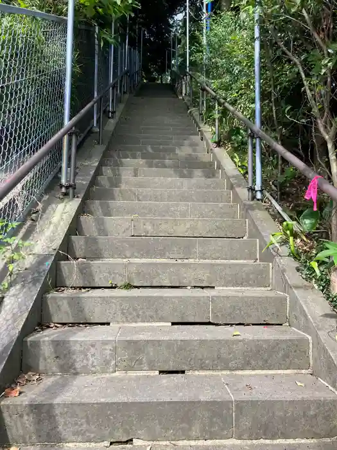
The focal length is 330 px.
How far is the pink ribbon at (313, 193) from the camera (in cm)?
200.4
